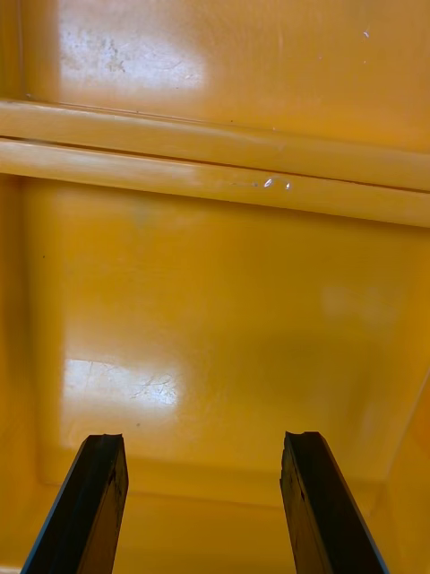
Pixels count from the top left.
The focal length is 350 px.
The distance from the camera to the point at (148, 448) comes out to 297 mm.
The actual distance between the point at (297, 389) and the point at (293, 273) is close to 96 mm.
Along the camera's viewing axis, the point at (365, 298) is 245 mm out.
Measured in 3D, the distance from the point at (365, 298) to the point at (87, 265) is 194 mm.
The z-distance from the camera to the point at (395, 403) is 274 mm.
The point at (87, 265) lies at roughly 243 mm from the camera.
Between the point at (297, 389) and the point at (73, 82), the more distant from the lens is the point at (297, 389).
